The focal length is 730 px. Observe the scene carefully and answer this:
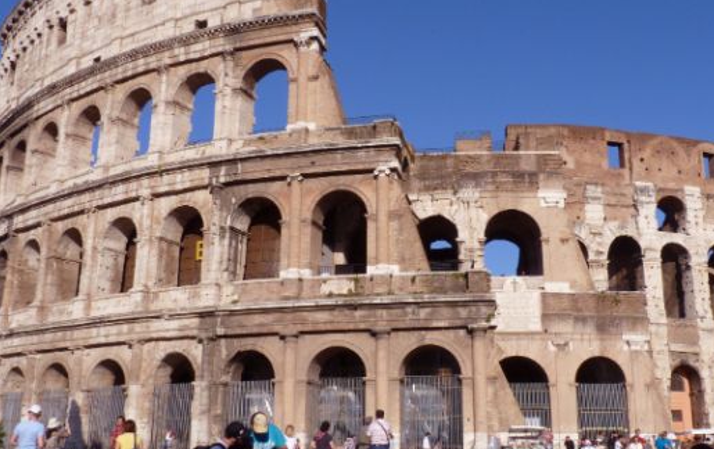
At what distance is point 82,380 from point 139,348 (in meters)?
2.30

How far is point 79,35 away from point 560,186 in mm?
17622

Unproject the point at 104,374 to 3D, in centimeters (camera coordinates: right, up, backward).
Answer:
(-735, -439, -2179)

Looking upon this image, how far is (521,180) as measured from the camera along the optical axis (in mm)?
22554

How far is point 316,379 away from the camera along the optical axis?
19.0m

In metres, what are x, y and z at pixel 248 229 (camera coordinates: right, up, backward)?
(-3.14, -0.14, -21.47)

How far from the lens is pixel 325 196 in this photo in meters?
20.0

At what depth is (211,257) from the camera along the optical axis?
20.5 metres

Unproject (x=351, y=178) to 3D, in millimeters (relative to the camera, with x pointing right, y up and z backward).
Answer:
(-142, 1264, -19844)

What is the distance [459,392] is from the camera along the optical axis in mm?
18137

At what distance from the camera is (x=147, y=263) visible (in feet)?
70.3

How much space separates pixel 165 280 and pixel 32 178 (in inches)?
311

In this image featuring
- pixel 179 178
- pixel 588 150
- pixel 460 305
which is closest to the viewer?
pixel 460 305

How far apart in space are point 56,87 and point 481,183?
591 inches

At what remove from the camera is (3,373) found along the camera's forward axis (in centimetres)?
2389

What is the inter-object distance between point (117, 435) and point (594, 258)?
18.7 m

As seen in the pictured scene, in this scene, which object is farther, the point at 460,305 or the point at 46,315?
the point at 46,315

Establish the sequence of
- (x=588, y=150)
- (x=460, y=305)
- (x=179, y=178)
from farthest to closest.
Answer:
1. (x=588, y=150)
2. (x=179, y=178)
3. (x=460, y=305)

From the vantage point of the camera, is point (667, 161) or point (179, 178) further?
point (667, 161)

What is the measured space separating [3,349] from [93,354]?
441cm

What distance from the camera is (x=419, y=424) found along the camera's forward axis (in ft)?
59.4

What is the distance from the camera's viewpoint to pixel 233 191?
2089 cm

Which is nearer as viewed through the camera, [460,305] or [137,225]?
[460,305]
